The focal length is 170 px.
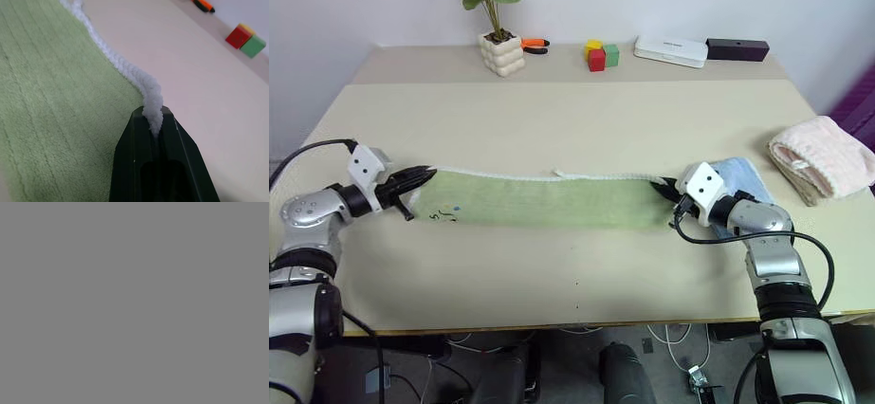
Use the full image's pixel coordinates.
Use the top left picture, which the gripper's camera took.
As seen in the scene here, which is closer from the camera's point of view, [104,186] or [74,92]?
[104,186]

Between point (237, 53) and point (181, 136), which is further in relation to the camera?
point (237, 53)

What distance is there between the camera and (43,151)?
7.7 centimetres

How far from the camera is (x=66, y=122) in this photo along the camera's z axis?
0.290ft

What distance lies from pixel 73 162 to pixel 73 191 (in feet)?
0.040

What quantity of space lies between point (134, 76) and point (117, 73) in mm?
13

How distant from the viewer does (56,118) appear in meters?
0.088

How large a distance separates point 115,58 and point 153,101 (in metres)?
0.063

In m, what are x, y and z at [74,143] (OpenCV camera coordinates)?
(-0.029, 0.021, 0.083)

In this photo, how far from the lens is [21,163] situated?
7.2 cm

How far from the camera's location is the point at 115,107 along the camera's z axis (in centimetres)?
10.3

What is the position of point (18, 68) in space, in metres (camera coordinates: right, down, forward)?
(-0.075, -0.022, 0.108)

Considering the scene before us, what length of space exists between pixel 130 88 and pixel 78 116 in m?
0.039

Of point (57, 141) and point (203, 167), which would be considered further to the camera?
point (57, 141)

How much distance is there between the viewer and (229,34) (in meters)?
0.454

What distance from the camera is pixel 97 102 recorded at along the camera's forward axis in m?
0.102

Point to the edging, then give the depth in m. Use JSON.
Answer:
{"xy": [125, 70], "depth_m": 0.123}

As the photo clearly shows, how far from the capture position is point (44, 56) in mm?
122
